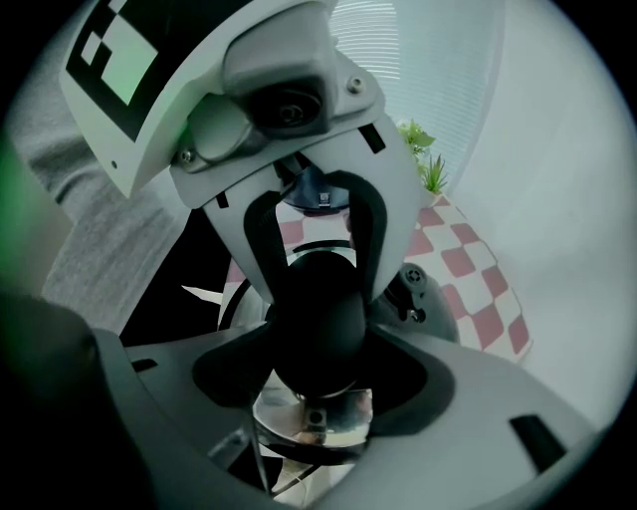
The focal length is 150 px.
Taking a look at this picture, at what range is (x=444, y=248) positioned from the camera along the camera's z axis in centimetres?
26.3

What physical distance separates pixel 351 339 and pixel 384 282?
49 millimetres

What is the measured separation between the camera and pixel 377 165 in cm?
6.7

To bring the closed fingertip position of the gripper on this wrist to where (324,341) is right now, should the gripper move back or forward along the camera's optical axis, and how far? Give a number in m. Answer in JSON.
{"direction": "back", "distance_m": 0.034}

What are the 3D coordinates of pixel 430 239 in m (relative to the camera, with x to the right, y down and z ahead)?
(0.235, -0.028, 0.279)

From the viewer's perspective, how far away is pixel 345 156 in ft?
0.217

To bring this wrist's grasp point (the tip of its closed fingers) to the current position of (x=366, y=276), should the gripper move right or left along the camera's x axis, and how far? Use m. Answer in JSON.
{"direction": "right", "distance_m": 0.040}

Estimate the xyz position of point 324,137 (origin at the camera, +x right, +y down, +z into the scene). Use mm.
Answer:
(2, -54, 61)

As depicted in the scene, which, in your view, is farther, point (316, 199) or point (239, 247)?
point (316, 199)

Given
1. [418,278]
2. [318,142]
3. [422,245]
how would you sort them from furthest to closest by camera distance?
[422,245] → [418,278] → [318,142]

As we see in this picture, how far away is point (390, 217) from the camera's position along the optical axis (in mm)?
81

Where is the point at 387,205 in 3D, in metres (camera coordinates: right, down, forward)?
(0.037, -0.026, 0.077)

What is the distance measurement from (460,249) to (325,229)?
0.300 meters

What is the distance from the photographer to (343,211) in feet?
1.085

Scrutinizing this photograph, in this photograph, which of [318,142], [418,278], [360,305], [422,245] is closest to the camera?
[318,142]

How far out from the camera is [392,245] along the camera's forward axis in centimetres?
9.1

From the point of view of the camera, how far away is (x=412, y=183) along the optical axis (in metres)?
0.070

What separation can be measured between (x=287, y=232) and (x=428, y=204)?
14.12 inches

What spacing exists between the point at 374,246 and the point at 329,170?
0.174ft

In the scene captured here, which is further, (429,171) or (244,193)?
(429,171)

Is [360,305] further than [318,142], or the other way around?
[360,305]

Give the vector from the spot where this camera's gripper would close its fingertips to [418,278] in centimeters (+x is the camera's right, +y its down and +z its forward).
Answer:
(9.3, -3.1, 1.1)

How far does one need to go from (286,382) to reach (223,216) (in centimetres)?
10.2

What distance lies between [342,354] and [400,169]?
99mm

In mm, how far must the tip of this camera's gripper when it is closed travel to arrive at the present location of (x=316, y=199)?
231

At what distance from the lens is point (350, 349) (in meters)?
0.070

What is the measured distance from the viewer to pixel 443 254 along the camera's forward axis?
255 mm
